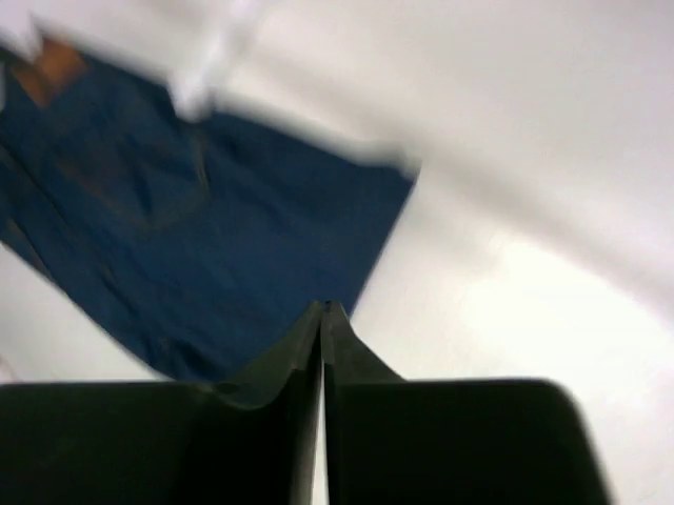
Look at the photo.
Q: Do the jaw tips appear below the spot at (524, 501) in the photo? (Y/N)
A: N
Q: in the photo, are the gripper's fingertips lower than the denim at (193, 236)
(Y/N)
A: Y
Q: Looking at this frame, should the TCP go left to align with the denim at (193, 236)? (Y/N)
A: Y
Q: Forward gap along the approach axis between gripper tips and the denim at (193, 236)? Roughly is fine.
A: 0.20 m
